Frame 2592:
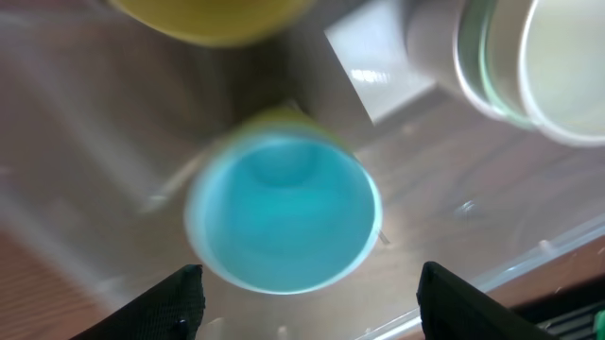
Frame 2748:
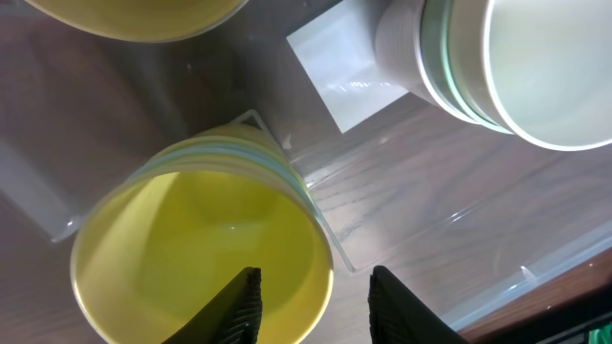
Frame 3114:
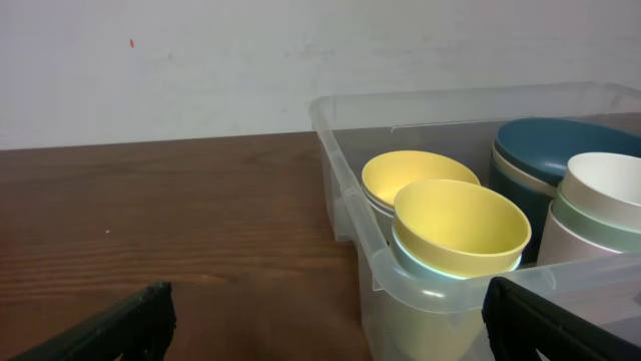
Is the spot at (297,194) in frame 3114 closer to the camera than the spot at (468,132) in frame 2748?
no
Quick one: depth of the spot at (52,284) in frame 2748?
22.7 centimetres
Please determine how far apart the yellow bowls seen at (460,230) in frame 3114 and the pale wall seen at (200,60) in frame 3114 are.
49.6 centimetres
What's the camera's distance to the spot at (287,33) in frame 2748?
19.1 centimetres
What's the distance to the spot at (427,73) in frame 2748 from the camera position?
11.5 centimetres
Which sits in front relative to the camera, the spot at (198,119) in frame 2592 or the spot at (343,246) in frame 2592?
the spot at (343,246) in frame 2592
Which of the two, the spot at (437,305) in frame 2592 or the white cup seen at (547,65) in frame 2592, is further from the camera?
the white cup seen at (547,65) in frame 2592
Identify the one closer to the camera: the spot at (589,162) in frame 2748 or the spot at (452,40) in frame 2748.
the spot at (452,40) in frame 2748
